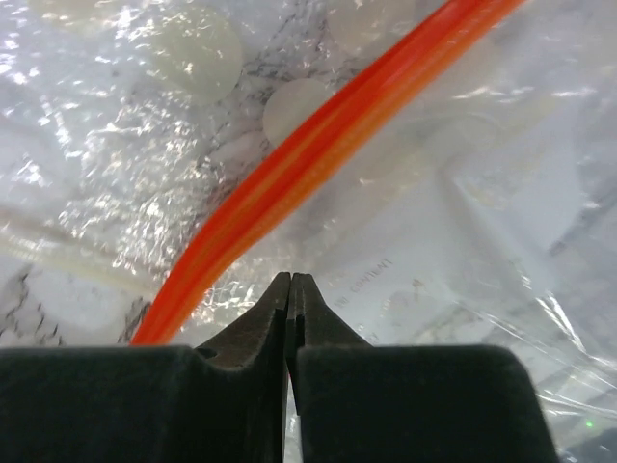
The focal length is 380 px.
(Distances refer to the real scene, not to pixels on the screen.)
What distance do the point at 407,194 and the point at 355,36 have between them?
2.55 inches

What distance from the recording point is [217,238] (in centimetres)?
14.7

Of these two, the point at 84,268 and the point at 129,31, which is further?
the point at 84,268

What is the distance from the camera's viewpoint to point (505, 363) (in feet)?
0.113

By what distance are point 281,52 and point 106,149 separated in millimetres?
71

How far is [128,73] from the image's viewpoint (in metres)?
0.124

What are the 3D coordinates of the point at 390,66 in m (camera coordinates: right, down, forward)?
(0.027, -0.056, 0.126)

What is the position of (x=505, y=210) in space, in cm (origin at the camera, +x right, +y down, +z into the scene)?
(8.7, -1.0, 16.9)

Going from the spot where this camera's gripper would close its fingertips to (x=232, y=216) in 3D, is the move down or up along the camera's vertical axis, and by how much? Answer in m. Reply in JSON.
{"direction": "up", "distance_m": 0.025}

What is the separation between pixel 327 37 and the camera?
126 millimetres

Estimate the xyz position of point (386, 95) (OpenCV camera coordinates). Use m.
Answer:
(0.026, -0.047, 0.129)

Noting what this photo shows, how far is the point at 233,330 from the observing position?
90 mm

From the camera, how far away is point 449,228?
6.70 inches

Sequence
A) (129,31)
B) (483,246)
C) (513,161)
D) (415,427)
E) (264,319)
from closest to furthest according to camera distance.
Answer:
(415,427), (264,319), (129,31), (513,161), (483,246)

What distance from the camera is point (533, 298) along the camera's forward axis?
0.652ft

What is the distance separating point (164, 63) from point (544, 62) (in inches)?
5.31

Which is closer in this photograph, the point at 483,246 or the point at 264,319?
the point at 264,319

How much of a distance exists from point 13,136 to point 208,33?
77mm

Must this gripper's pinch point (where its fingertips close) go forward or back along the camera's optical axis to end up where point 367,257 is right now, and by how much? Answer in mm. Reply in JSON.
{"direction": "forward", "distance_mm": 24}

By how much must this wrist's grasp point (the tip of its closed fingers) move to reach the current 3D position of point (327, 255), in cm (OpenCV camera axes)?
(1.4, -0.8, 2.1)

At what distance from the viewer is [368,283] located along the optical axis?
181 millimetres

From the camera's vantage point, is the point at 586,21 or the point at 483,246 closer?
the point at 586,21

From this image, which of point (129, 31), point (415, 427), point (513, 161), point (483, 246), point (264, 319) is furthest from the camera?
point (483, 246)

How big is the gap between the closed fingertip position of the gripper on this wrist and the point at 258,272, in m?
0.027

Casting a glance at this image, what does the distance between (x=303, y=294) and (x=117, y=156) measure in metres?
0.086

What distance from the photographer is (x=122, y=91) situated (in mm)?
127

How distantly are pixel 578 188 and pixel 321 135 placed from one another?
12.1 cm
